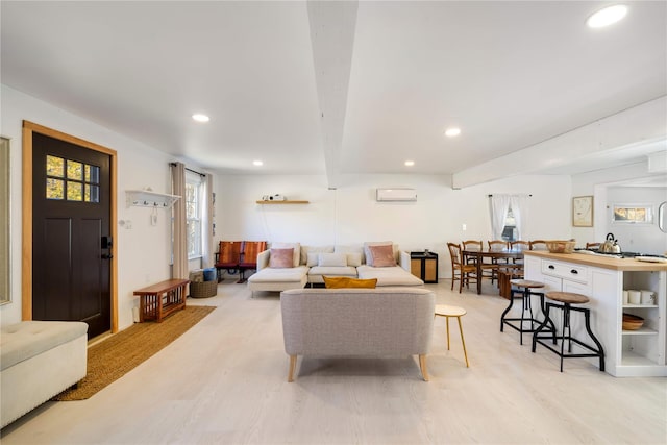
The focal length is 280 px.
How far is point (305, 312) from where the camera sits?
2.28 meters

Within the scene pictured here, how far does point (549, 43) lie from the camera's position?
1.62 meters

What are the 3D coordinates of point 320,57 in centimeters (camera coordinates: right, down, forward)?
(-7, -84, 144)

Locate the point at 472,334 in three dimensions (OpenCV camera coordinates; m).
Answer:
(1.64, 1.32, 3.32)

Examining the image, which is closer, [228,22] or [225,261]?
[228,22]

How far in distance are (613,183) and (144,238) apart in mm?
8271

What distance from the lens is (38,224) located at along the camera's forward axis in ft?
8.03

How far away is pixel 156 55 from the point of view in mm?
1749

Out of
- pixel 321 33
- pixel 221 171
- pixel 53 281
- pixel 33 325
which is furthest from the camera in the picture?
pixel 221 171

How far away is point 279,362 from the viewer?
266 cm

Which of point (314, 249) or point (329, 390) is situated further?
point (314, 249)

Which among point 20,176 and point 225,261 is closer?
point 20,176

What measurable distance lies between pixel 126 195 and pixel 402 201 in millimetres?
5068

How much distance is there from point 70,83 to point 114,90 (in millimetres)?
277

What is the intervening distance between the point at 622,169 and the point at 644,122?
379cm

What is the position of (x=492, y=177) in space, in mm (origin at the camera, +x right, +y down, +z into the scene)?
(2718, -766, 4812)

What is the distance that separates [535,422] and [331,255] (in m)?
4.18

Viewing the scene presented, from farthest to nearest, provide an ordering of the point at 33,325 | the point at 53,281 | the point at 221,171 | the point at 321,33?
1. the point at 221,171
2. the point at 53,281
3. the point at 33,325
4. the point at 321,33

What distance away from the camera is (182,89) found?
2.19m

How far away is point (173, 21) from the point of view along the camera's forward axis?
4.75 ft

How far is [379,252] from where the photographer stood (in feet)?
18.5

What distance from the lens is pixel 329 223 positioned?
6.41m

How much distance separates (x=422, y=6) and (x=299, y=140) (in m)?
2.40
